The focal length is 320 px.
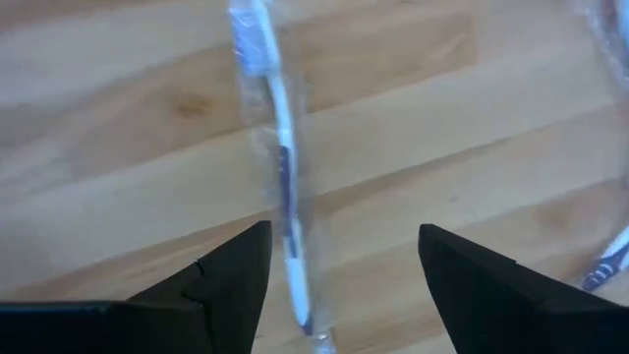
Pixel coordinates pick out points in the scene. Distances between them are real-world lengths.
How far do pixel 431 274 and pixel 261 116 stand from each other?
0.108m

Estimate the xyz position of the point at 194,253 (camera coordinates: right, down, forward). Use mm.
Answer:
(-69, 41, 178)

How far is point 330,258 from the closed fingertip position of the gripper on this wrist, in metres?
0.084

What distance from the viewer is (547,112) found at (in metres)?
0.177

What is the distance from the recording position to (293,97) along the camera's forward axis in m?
0.159

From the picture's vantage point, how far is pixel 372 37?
0.508 ft

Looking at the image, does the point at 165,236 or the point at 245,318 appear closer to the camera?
the point at 245,318

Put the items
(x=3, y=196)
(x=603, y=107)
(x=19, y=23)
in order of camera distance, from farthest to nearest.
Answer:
(x=603, y=107) → (x=3, y=196) → (x=19, y=23)

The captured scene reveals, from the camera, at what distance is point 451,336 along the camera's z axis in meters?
0.088

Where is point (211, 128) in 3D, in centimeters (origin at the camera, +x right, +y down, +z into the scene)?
(-5.3, -2.6, 15.9)

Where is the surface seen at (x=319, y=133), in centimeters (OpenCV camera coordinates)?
(0.1, -2.4, 16.6)

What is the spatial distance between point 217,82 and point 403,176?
0.359 feet

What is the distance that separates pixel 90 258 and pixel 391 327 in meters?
0.186

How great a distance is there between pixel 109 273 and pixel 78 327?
0.169 metres

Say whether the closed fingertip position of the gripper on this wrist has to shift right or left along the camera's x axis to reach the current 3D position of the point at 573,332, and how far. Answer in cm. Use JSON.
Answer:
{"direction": "right", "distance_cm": 3.1}

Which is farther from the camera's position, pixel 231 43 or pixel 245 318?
pixel 231 43

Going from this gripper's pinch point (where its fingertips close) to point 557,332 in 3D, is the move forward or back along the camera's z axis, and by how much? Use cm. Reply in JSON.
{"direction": "back", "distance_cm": 5.7}

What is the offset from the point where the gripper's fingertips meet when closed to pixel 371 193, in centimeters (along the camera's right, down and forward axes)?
(2.0, -1.2, 7.0)

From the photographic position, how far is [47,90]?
145 millimetres

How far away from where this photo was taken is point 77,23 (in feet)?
0.455

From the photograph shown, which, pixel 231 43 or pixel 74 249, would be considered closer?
pixel 231 43

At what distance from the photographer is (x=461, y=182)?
184 mm

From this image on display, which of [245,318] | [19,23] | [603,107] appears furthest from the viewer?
[603,107]

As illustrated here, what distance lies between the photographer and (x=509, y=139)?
17.9cm

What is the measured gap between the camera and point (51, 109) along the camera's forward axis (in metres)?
0.148

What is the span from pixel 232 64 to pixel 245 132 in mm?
33

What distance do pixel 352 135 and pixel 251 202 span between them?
0.214ft
